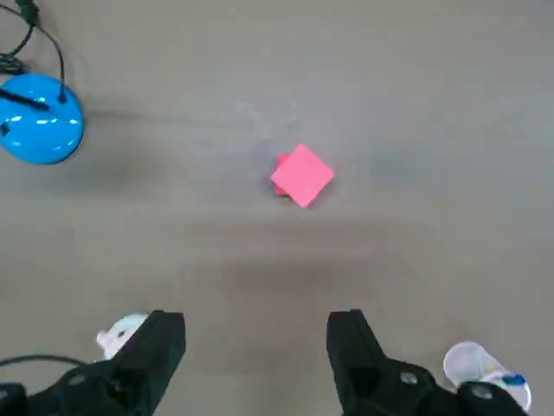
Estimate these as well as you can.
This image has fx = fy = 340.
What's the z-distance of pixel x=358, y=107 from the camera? 54.0 cm from the camera.
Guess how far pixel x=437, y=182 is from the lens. About 55.9 cm.
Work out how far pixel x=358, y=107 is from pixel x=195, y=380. I'd say 55.0 cm.
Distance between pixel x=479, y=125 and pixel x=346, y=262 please About 31.6 cm.
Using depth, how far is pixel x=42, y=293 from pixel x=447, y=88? roughly 76.1 cm
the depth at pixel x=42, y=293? Roughly 57.0 cm.
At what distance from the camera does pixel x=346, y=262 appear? 57.4 cm.
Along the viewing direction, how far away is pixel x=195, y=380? That's 59.8 cm.
